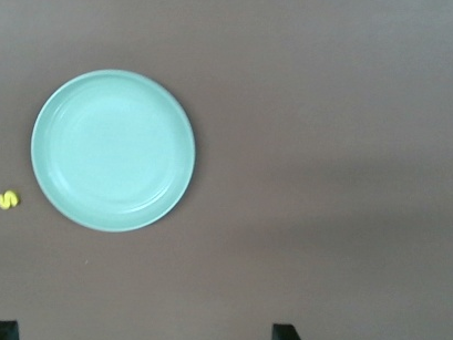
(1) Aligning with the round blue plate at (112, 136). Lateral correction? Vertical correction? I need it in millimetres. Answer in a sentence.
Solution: Go 67 millimeters left and 67 millimeters up.
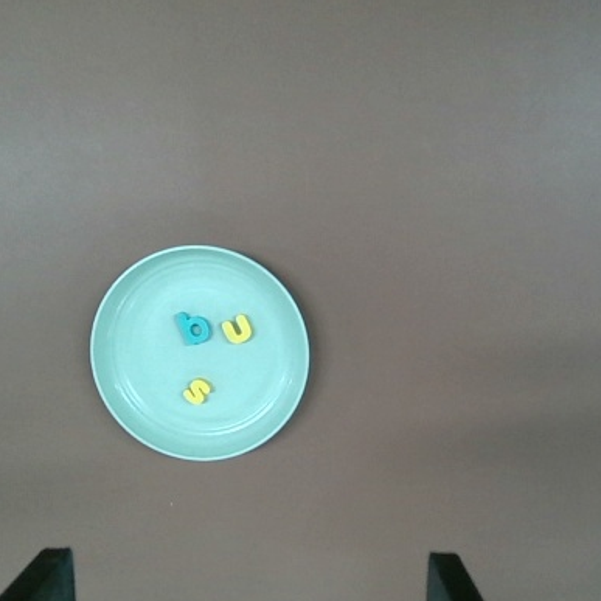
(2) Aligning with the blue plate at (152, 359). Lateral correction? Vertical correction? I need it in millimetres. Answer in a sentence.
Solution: Go 119 millimeters left and 2 millimeters up.
